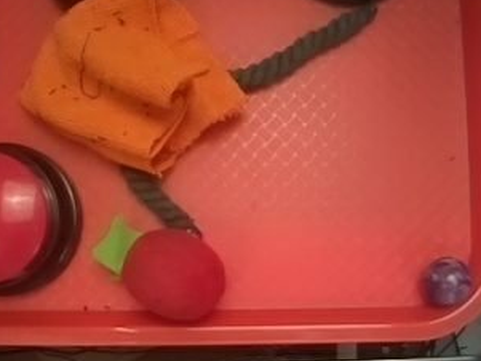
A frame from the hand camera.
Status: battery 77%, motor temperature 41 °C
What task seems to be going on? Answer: It looks like sorting or picking up assorted items from a tray, though no action is clearly underway.
In the real world, how wide is the crumpled orange knit cloth seen at (131, 79), in inches? Format: JSON Answer: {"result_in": 3.7}
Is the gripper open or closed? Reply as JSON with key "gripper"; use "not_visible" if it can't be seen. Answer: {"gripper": "not_visible"}
depth of the crumpled orange knit cloth seen at (131, 79)
(in inches) Format: JSON Answer: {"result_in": 9.8}
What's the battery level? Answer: 77%
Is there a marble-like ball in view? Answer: Yes, there is a small bluish-purple ball near the right edge.
